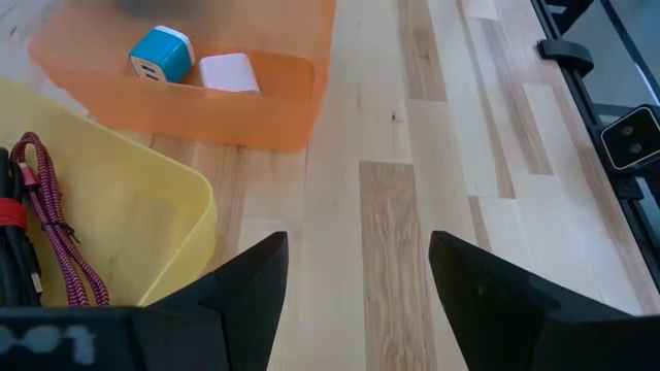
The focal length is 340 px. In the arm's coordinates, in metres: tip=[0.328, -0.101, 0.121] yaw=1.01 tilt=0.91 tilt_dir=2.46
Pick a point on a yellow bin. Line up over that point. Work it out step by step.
Yellow bin: pixel (155, 206)
Where the gripper would land: (318, 319)
Gap right in the picture ≈ -0.118 m
Gap up in the picture ≈ 0.071 m
Picture right, in the arm's axes = (cos(yaw), sin(yaw)) = (cos(1.01), sin(1.01)) = (0.532, 0.847)
Picture up, in the arm's axes = (-sin(yaw), cos(yaw)) = (-0.847, 0.532)
Move = gap right · picture right + gap up · picture up = -0.118 · (0.532, 0.847) + 0.071 · (-0.847, 0.532) = (-0.123, -0.062) m
Goal = tip + move = (0.328, -0.101) + (-0.123, -0.062) = (0.205, -0.163) m
Distance to move = √((-0.123)² + (-0.062)²) = 0.138 m
Lined up before the move (within 0.02 m)? 0.138 ≥ 0.02, so no
